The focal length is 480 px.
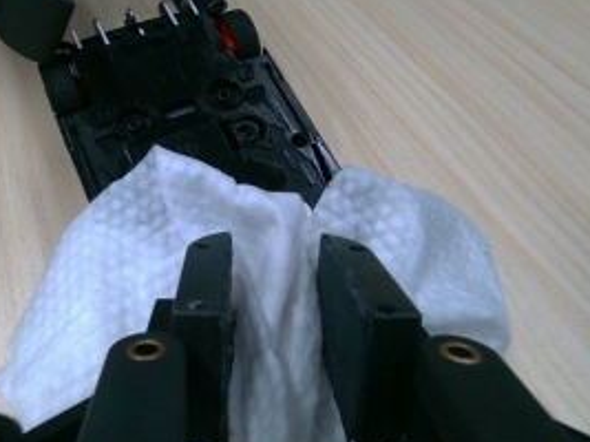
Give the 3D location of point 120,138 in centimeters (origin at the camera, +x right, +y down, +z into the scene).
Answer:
(-5.2, -2.5, 13.8)

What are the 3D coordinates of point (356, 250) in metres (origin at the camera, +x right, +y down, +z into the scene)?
(0.011, 0.005, 0.089)

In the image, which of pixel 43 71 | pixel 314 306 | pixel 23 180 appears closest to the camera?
pixel 314 306

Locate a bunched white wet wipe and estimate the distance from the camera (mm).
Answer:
[124,272], 92 mm

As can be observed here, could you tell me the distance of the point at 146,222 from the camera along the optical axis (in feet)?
0.314

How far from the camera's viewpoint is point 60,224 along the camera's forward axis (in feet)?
0.500

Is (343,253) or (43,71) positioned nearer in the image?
(343,253)

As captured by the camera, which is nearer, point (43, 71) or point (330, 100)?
point (43, 71)

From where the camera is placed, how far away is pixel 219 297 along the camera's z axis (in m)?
0.070

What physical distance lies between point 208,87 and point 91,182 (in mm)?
46

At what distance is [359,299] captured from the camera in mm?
73

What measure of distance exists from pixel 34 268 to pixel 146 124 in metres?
0.058

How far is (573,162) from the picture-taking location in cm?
19.0

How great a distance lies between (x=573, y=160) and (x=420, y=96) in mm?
60

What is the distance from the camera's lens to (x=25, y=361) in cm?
8.4

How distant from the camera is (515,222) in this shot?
0.559 feet

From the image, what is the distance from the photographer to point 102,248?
93 mm

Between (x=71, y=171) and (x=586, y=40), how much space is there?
233mm
